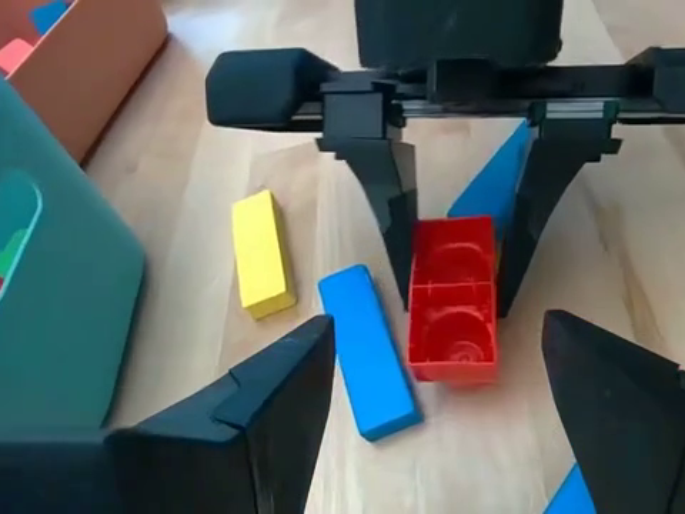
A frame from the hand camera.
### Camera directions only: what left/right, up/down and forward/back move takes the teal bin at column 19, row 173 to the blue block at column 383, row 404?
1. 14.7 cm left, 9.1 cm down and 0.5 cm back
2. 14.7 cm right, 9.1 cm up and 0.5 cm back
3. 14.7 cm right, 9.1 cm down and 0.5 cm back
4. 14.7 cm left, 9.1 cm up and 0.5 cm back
3.

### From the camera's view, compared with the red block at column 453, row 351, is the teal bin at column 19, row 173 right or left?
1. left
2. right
1.

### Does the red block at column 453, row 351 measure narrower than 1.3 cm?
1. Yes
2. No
2.

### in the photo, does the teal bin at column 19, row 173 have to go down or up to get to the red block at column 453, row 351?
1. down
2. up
1.

